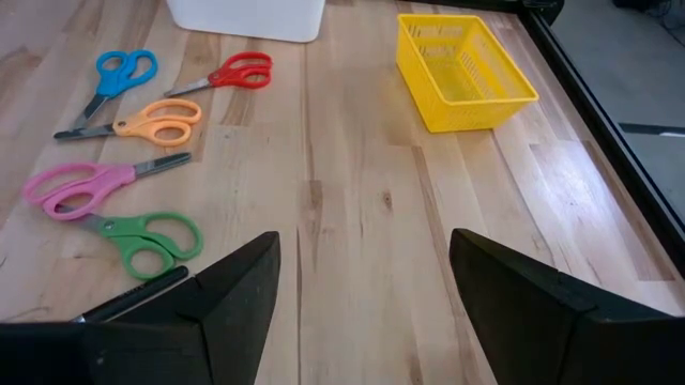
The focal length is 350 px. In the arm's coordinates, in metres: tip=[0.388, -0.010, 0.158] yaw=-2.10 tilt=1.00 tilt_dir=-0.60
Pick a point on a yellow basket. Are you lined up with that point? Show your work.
Yellow basket: pixel (467, 81)
Where the gripper would land if lowered vertically: (332, 357)
Gap right in the picture ≈ 0.166 m
Gap up in the picture ≈ 0.321 m
Picture right, in the arm's axes = (cos(yaw), sin(yaw)) = (cos(-2.10), sin(-2.10)) = (-0.505, -0.863)
Picture up, in the arm's axes = (-sin(yaw), cos(yaw)) = (0.863, -0.505)
Move = gap right * picture right + gap up * picture up = 0.166 * (-0.505, -0.863) + 0.321 * (0.863, -0.505) = (0.193, -0.305) m
New position = tip + move = (0.388, -0.010) + (0.193, -0.305) = (0.581, -0.315) m
Distance to move = sqrt(0.193^2 + (-0.305)^2) = 0.361 m
Lined up (within 0.02 m)? 0.361 >= 0.02, so no
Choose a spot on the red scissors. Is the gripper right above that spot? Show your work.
Red scissors: pixel (239, 75)
Where the gripper would land if lowered vertically: (332, 357)
Gap right in the picture ≈ -0.109 m
Gap up in the picture ≈ 0.281 m
Picture right, in the arm's axes = (cos(yaw), sin(yaw)) = (cos(-2.10), sin(-2.10)) = (-0.505, -0.863)
Picture up, in the arm's axes = (-sin(yaw), cos(yaw)) = (0.863, -0.505)
Move = gap right * picture right + gap up * picture up = -0.109 * (-0.505, -0.863) + 0.281 * (0.863, -0.505) = (0.298, -0.048) m
New position = tip + move = (0.388, -0.010) + (0.298, -0.048) = (0.686, -0.058) m
Distance to move = sqrt(0.298^2 + (-0.048)^2) = 0.302 m
Lined up (within 0.02 m)? 0.302 >= 0.02, so no
